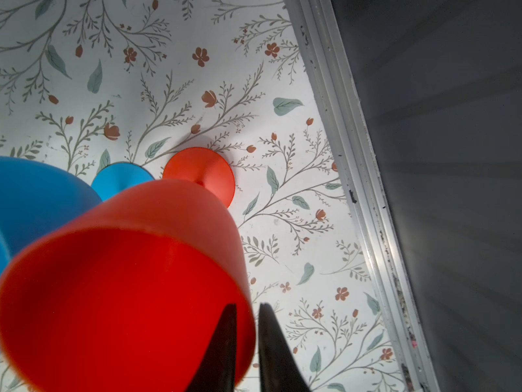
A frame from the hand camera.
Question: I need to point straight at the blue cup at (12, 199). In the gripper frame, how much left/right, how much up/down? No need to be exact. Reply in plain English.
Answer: You'd move 8cm left and 5cm up.

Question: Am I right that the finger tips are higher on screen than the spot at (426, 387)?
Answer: Yes.

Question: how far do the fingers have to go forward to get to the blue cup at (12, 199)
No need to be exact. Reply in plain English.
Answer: The blue cup at (12, 199): 1cm.

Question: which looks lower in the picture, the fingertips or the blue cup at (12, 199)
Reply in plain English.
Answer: In the picture, the fingertips appear lower than the blue cup at (12, 199).

